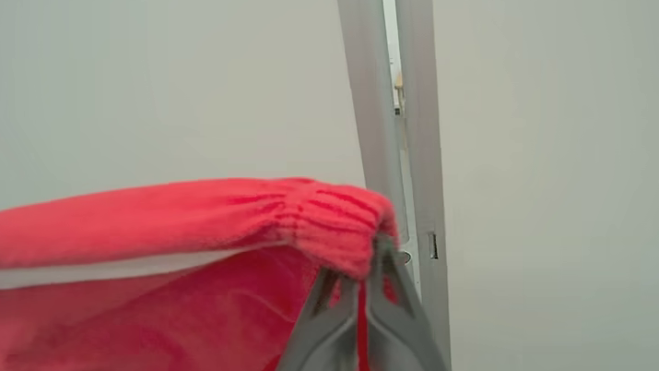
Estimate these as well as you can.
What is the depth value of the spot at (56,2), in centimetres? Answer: The spot at (56,2) sits about 44.7 centimetres away.
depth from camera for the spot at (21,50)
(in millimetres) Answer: The depth is 488 millimetres.
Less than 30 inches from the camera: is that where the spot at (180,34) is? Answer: yes
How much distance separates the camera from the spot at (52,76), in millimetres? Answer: Its depth is about 488 millimetres.
